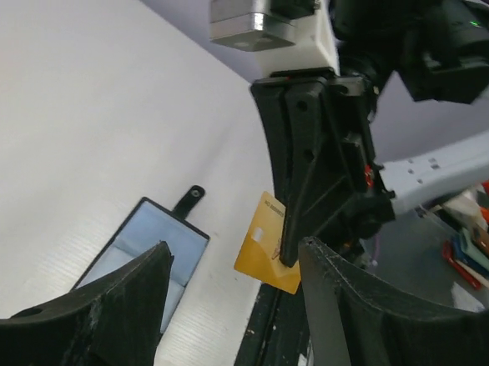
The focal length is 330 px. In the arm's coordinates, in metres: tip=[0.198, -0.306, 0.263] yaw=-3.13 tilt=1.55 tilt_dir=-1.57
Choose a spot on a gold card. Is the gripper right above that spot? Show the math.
Gold card: at (258, 262)
Going straight down, the gripper lands at: (123, 360)
Error right in the image ≈ 0.042 m
Error up in the image ≈ 0.029 m
Image right, in the arm's axes = (cos(yaw), sin(yaw)) = (cos(-3.13), sin(-3.13)) = (-1.000, -0.012)
Image up, in the arm's axes = (-sin(yaw), cos(yaw)) = (0.012, -1.000)
Move = error right × image right + error up × image up = 0.042 × (-1.000, -0.012) + 0.029 × (0.012, -1.000) = (-0.042, -0.030) m
Target = tip + move = (0.198, -0.306) + (-0.042, -0.030) = (0.156, -0.336) m
Distance to move = √((-0.042)² + (-0.030)²) = 0.052 m
Lined up (within 0.02 m)? 0.052 ≥ 0.02, so no
